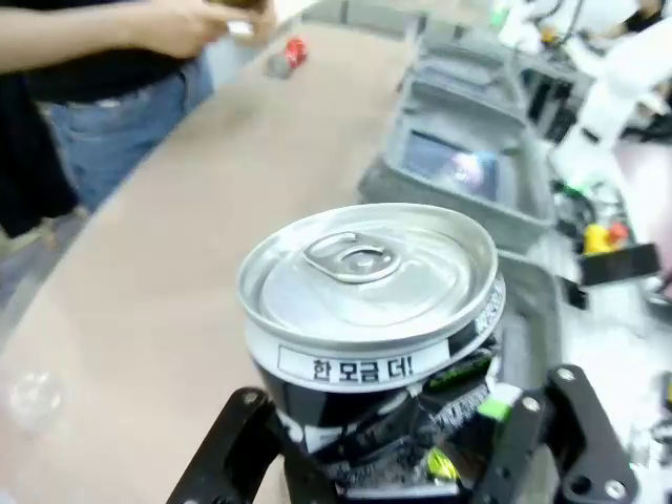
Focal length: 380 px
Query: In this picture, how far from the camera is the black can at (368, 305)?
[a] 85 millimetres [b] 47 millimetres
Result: a
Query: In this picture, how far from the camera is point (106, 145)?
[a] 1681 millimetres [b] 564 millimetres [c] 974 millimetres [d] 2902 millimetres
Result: b
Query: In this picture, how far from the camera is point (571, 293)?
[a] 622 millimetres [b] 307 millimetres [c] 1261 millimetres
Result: a
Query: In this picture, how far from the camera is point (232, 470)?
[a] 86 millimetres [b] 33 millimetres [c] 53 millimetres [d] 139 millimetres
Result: a
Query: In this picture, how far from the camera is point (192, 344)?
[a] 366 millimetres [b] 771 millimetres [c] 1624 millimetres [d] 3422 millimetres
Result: a
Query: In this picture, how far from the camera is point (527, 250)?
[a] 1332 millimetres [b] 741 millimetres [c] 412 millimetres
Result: c
